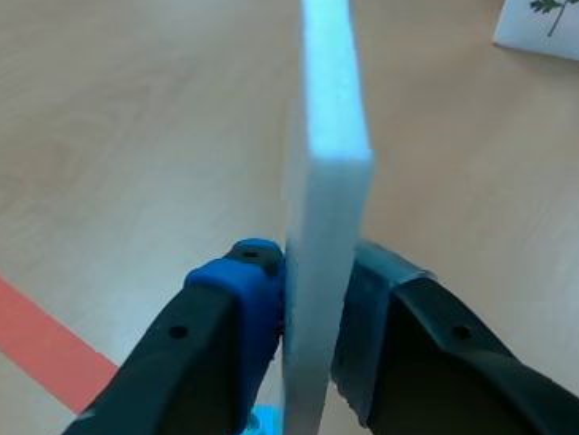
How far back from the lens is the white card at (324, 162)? I'd estimate 64 mm.
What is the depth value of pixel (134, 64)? I'd estimate 295 mm.
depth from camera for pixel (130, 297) About 208 mm from the camera.
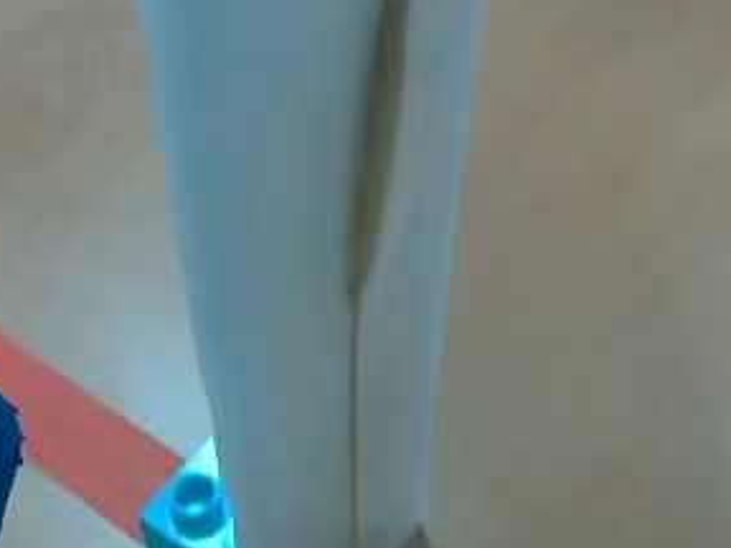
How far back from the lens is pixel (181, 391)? I'd estimate 201 mm.
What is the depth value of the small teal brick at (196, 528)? I'd estimate 163 mm.
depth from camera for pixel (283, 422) About 113 mm from the camera.
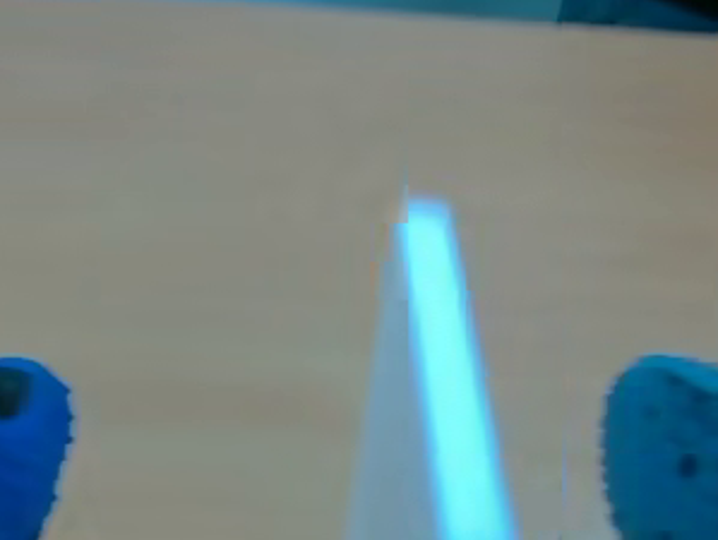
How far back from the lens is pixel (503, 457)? I'd estimate 271 mm.
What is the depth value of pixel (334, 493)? I'd estimate 254 mm.
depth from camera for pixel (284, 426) About 270 mm from the camera.
